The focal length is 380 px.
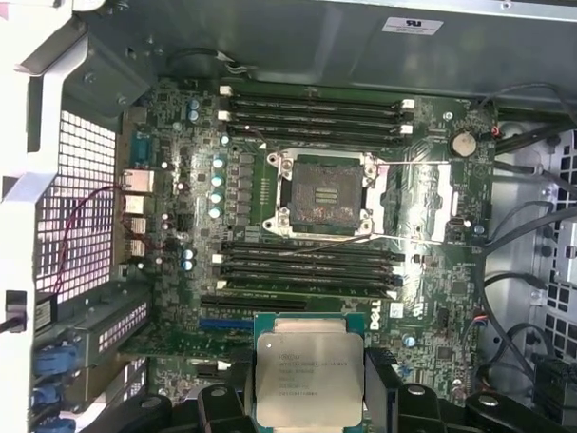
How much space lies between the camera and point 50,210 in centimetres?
20.5

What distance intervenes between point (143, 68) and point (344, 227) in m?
0.20

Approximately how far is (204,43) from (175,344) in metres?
0.21

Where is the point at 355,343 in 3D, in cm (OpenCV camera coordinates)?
(2.6, 4.9, 14.5)

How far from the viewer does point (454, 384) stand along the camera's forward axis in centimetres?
33.0

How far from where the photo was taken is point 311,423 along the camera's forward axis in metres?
0.15

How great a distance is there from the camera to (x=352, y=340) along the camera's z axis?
145 millimetres

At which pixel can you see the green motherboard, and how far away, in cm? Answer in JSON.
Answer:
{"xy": [175, 232], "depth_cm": 31.9}

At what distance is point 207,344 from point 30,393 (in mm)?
120

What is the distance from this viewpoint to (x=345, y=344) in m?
0.14

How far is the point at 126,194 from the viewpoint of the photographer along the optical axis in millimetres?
292

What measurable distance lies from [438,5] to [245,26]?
108 millimetres

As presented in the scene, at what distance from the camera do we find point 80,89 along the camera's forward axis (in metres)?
0.21

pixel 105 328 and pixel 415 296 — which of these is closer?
pixel 105 328

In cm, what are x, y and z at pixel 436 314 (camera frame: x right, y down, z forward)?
(13.0, 8.6, 32.7)

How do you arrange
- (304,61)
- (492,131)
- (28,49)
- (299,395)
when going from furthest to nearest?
(492,131)
(304,61)
(28,49)
(299,395)

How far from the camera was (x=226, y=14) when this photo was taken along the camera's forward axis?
209mm

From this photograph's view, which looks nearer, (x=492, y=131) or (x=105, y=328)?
(x=105, y=328)
